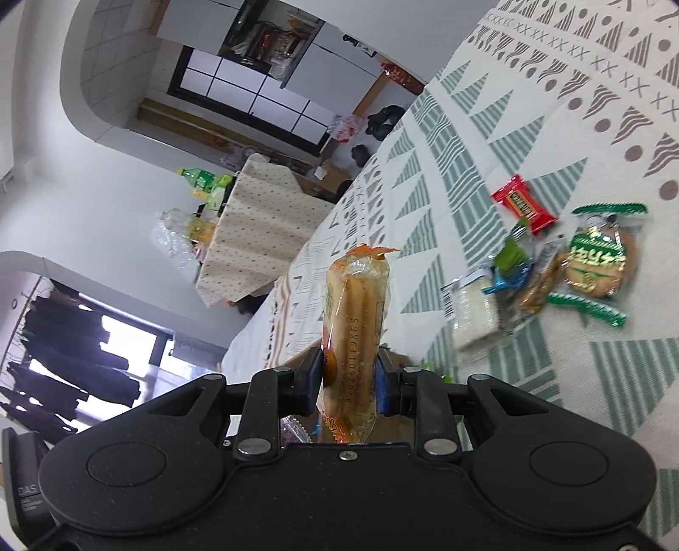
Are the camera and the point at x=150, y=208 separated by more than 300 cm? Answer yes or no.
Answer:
No
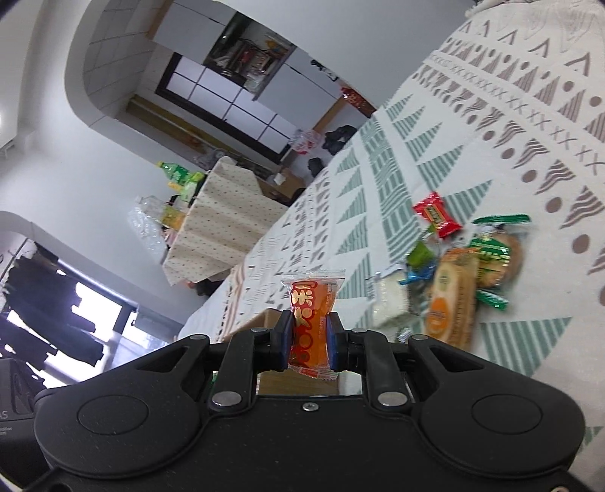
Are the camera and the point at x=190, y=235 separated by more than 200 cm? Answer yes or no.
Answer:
No
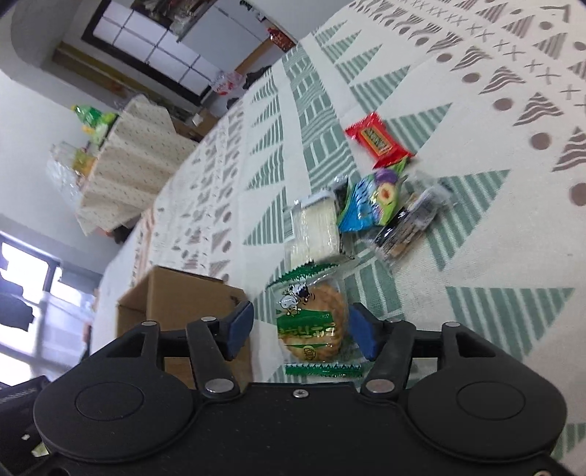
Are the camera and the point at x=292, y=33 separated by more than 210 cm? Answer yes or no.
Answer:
No
